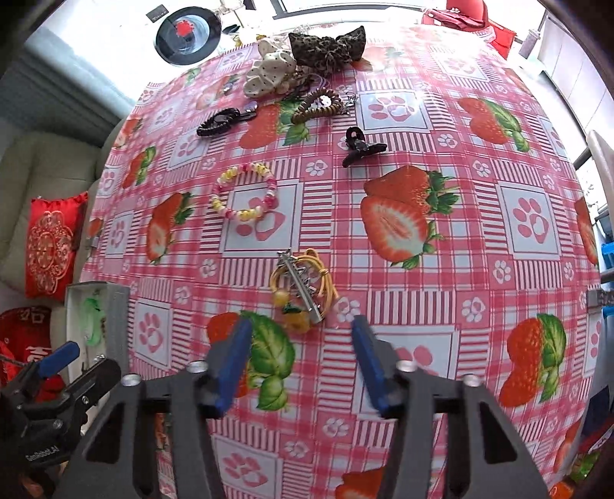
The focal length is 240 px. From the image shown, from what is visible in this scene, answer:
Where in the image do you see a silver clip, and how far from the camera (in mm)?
(301,291), 169 mm

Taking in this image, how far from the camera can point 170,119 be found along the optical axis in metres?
0.315

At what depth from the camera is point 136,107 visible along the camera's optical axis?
0.362 meters

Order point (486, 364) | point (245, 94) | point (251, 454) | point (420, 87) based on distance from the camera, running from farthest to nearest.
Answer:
point (245, 94) → point (420, 87) → point (251, 454) → point (486, 364)

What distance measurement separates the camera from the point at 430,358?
5.44 inches

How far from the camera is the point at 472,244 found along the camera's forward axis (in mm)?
145

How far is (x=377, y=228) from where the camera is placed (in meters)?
0.172

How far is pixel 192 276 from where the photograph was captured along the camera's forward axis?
21.2cm

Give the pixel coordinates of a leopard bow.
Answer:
[325,47]

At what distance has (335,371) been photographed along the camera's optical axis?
0.514 ft

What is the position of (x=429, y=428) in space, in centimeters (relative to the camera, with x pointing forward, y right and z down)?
(4.4, 3.4, 4.4)

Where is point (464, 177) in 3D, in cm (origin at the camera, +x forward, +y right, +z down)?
(15.6, 14.0, -7.2)

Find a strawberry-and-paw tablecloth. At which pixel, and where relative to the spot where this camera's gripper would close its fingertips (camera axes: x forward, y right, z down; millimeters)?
(441,230), offset (27, 106, -61)

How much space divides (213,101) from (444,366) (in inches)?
16.77

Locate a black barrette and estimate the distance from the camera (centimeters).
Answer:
(219,120), 24.7 centimeters

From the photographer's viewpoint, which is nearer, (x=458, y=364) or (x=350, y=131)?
(x=458, y=364)

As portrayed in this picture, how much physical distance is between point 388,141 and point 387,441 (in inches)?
9.84

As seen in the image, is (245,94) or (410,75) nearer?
(410,75)

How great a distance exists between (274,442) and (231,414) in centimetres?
4.5

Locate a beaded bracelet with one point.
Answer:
(245, 195)

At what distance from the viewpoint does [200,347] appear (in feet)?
0.632

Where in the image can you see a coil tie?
(318, 104)

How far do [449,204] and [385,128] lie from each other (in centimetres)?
9.5
